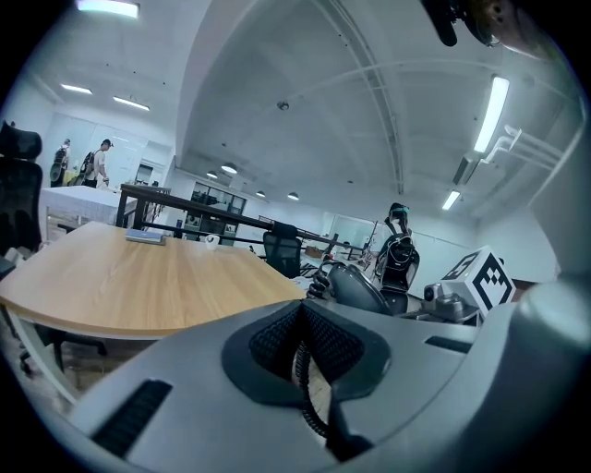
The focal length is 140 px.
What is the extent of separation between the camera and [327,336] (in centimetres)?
7.3

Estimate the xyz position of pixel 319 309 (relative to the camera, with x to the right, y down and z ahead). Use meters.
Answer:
(0.016, 0.052, 0.088)

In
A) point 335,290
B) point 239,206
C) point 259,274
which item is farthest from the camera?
point 239,206

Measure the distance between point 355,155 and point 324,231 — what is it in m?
3.12

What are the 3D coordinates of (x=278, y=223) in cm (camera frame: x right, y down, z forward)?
(-19.7, -11.4, 149.0)

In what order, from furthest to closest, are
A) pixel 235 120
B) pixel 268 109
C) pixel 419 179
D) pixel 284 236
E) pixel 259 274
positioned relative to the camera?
pixel 419 179 → pixel 235 120 → pixel 268 109 → pixel 284 236 → pixel 259 274

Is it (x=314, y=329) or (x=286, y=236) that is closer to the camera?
(x=314, y=329)

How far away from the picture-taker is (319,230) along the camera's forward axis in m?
5.64

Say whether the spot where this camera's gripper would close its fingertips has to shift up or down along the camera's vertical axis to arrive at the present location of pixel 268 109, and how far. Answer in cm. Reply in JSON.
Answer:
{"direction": "up", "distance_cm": 270.2}

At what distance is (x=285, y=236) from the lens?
154.9cm

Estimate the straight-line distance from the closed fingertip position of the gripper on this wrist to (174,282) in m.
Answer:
0.55

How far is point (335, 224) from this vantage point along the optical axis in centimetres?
553.9

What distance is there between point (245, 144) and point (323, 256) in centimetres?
409.9

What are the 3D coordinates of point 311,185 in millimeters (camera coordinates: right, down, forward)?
(602, -1947, 5413)

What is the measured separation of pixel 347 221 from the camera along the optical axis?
212.34 inches

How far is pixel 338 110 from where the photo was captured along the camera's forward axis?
2.09 meters

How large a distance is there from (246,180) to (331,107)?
15.412 ft

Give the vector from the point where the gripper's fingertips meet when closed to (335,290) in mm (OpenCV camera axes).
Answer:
(33, 6, 27)

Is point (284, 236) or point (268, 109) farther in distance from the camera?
point (268, 109)

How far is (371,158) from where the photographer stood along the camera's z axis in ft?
10.36

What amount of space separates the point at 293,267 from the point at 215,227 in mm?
6124

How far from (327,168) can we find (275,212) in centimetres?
279.1

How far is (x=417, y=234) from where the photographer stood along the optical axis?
3.80 m

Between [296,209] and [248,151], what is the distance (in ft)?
9.43

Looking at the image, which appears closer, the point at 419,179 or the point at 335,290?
the point at 335,290

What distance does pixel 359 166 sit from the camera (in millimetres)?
3667

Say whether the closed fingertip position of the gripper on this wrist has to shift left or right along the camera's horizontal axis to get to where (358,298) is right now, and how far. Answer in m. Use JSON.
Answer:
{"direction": "right", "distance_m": 0.053}
